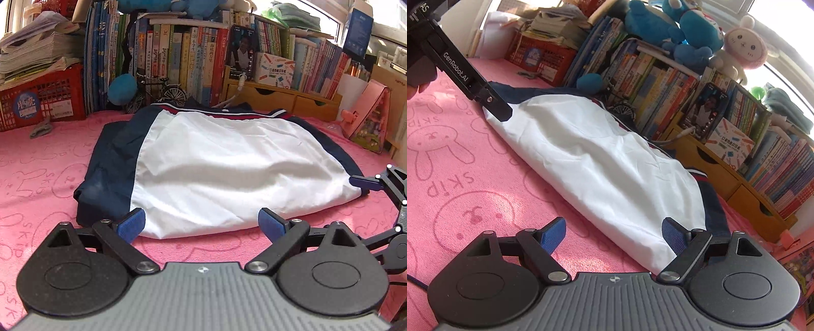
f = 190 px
I want to know how far the white-and-navy jacket near (224, 167) is from the camera. -> 0.22 metres
Which is further into the scene, the spot at pixel (119, 61) or the spot at pixel (178, 172)? -> The spot at pixel (119, 61)
If I'm looking through this camera, how far away is the pink blanket near (51, 173)? -> 0.23 metres
What distance separates the spot at pixel (194, 59) from the camera? -> 0.44 metres
